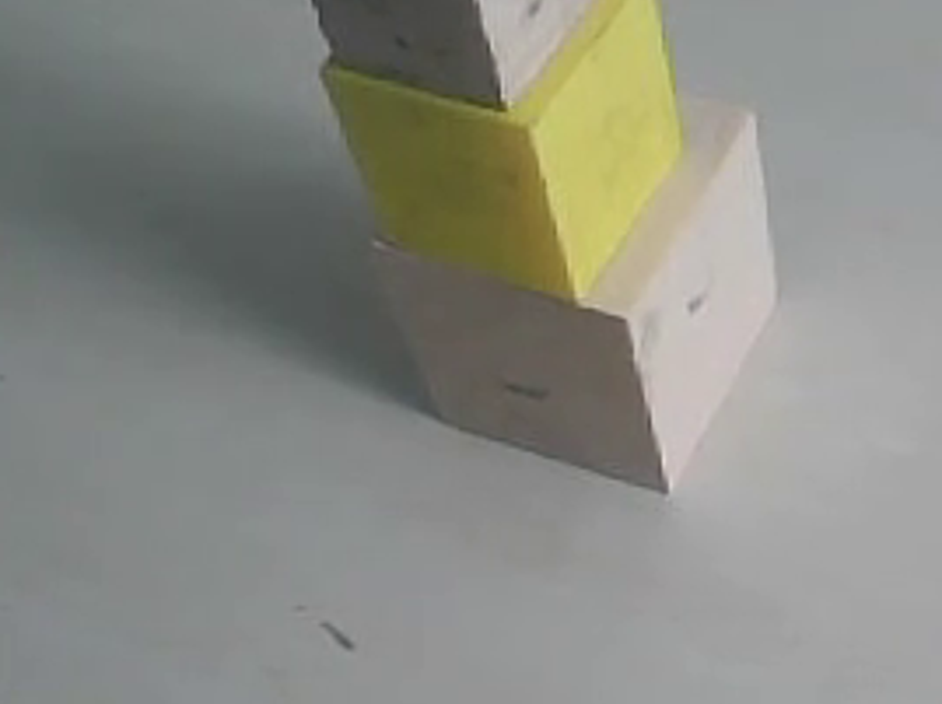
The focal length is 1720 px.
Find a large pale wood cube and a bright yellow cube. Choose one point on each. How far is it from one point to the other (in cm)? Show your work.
Large pale wood cube: pixel (611, 380), depth: about 47.2 cm
Bright yellow cube: pixel (523, 190), depth: about 41.8 cm
Offset in the image plane: about 4.4 cm
Depth offset = 47.2 - 41.8 = 5.4 cm
Straight-line distance = sqrt(offset in the image plane^2 + depth offset^2) = sqrt(4.4^2 + 5.4^2) = 7.0 cm
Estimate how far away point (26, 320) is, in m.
0.584
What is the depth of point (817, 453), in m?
0.513
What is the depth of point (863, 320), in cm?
53.9
